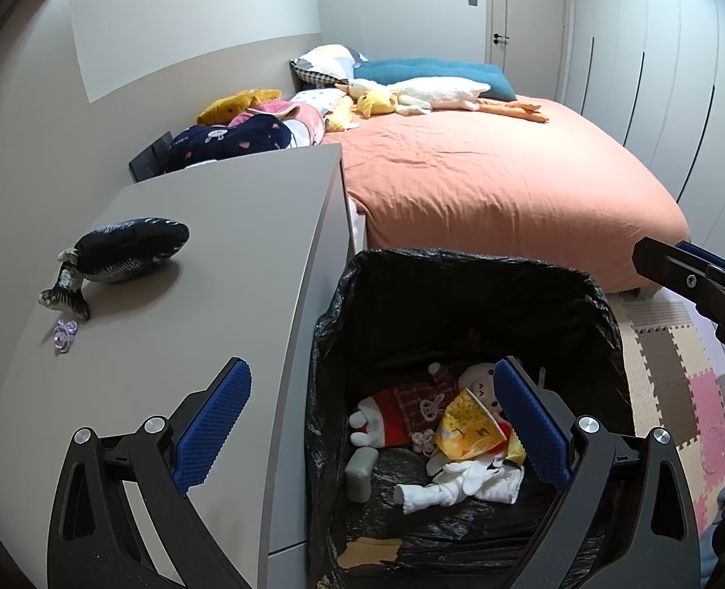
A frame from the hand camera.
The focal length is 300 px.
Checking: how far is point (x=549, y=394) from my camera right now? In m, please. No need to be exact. 0.08 m
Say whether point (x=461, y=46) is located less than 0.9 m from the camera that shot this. nope
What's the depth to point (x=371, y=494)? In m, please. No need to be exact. 0.36 m
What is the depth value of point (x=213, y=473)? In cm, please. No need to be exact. 14 cm
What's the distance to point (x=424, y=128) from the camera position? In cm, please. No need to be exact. 112 cm
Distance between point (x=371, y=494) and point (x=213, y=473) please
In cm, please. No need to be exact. 29 cm
